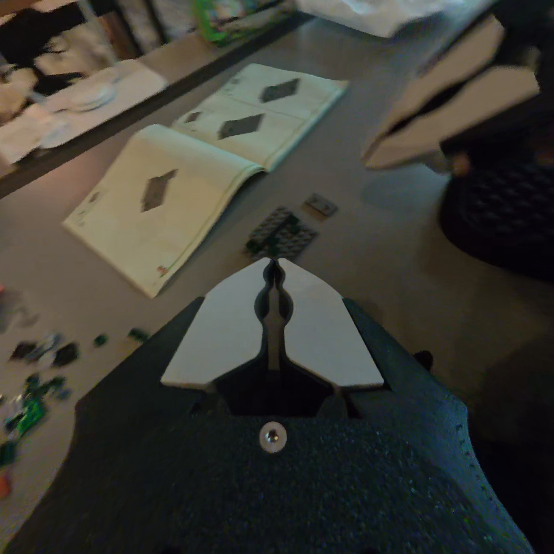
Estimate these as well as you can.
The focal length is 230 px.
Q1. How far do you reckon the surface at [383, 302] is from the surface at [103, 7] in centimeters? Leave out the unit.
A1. 183.1

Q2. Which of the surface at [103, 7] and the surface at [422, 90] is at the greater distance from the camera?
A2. surface at [103, 7]

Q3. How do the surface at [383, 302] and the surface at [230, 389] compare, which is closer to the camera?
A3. surface at [230, 389]

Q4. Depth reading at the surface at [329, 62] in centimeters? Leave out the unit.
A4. 37.0

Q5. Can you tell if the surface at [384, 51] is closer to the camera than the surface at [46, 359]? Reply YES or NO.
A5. NO

